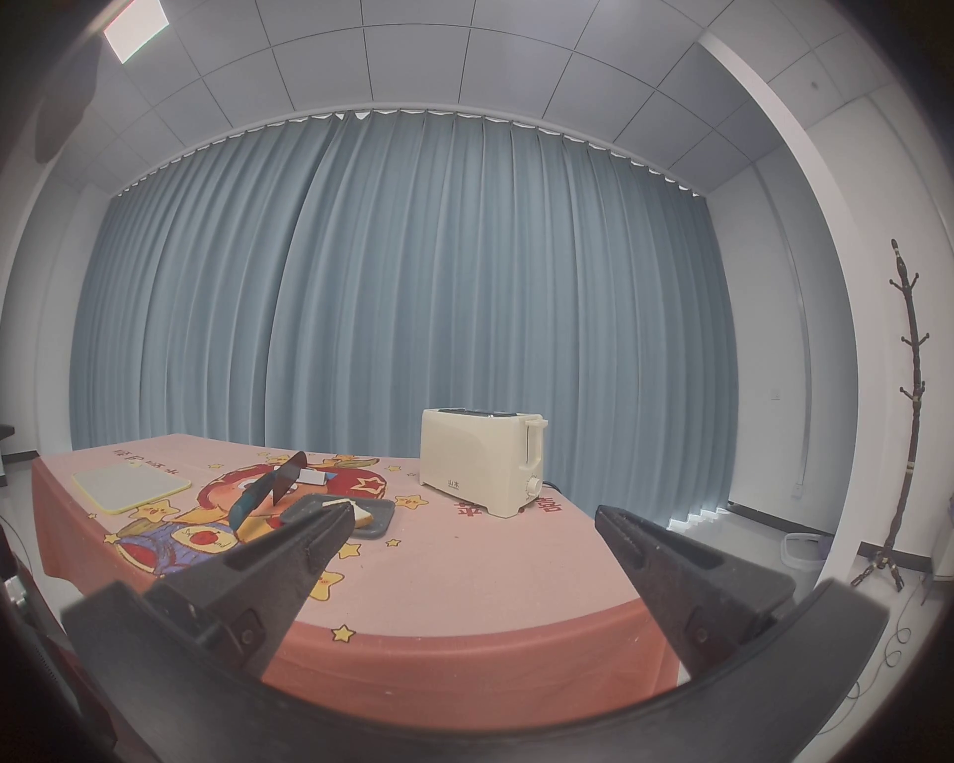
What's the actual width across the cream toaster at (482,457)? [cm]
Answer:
The cream toaster at (482,457): about 15.7 centimeters.
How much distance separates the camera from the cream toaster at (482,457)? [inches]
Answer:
It's about 16.0 inches away.
